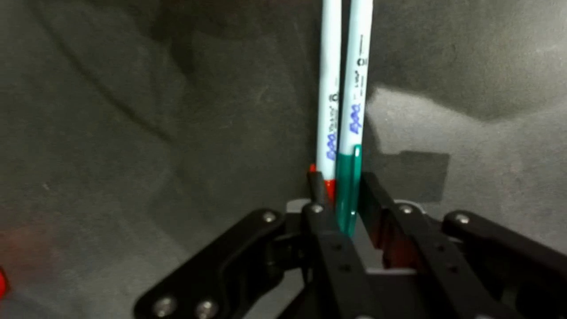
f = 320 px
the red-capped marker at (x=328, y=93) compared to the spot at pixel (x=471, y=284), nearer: spot at pixel (x=471, y=284)
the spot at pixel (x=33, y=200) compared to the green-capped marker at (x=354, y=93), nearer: green-capped marker at (x=354, y=93)
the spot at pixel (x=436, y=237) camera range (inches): 4
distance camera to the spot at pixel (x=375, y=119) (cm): 17
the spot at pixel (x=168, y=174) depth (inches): 8
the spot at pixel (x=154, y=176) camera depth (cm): 20
